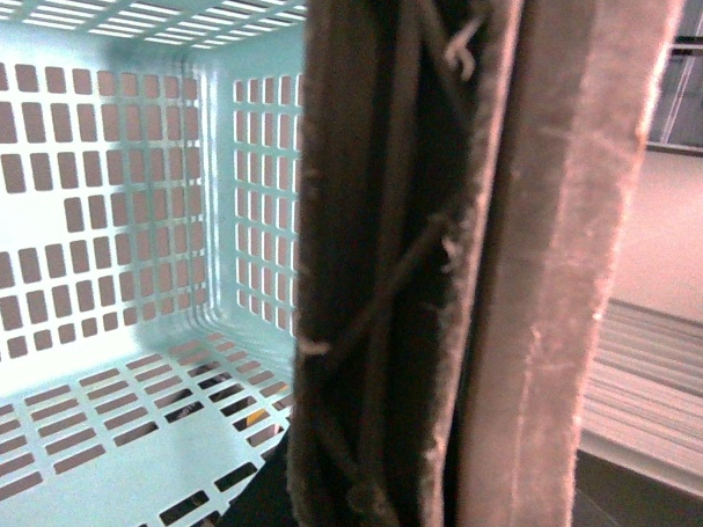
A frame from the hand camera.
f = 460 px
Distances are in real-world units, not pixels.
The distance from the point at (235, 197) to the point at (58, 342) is 149 mm.
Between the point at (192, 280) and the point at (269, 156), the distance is 119 mm.
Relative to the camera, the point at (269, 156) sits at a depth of 302 mm.
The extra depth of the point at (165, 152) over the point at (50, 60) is 59 mm.
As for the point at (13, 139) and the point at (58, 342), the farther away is the point at (58, 342).
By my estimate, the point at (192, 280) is 353 mm from the camera.
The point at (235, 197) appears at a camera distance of 331 mm.
